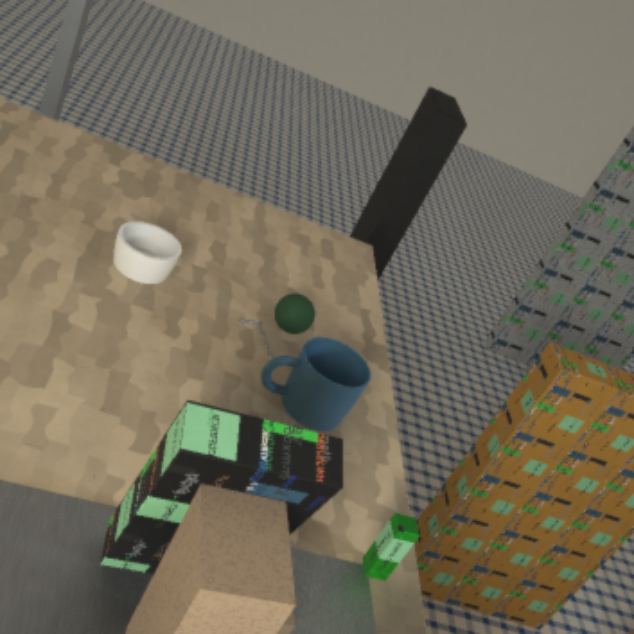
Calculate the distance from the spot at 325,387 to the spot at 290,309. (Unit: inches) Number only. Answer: 6
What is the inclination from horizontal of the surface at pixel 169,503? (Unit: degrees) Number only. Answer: 73
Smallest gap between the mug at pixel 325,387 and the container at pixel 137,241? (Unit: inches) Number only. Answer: 7
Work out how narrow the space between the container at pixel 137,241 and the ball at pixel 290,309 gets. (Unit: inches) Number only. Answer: 5
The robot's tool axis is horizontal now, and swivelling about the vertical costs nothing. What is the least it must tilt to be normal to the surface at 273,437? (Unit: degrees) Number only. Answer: 73
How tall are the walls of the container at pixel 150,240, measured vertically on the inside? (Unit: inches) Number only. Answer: 1
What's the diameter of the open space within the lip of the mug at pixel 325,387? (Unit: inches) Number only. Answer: 3
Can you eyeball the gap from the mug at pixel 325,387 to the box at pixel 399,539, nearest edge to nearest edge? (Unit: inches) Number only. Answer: 6
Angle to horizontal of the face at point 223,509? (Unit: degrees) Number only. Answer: 0
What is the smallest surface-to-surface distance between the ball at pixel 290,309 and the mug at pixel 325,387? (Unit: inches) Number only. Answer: 3
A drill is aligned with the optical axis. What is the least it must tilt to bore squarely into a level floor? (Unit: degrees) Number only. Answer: 60
